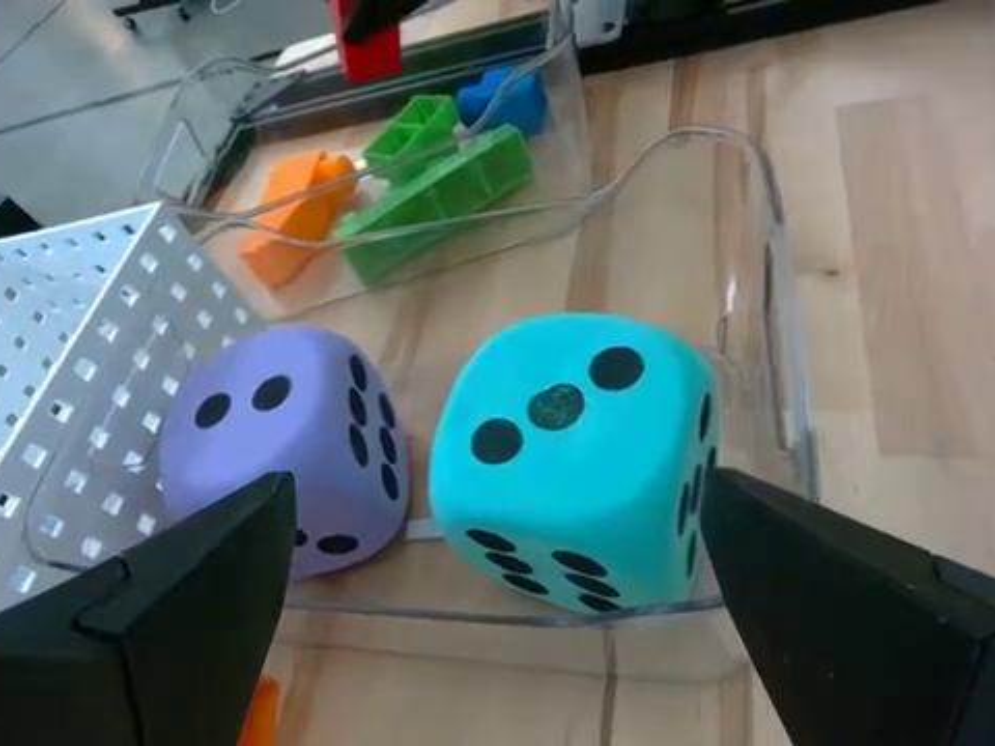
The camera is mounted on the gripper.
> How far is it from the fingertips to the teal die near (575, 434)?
~3.8 inches
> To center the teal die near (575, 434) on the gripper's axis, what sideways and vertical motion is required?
1.2 inches to the right / 1.1 inches down
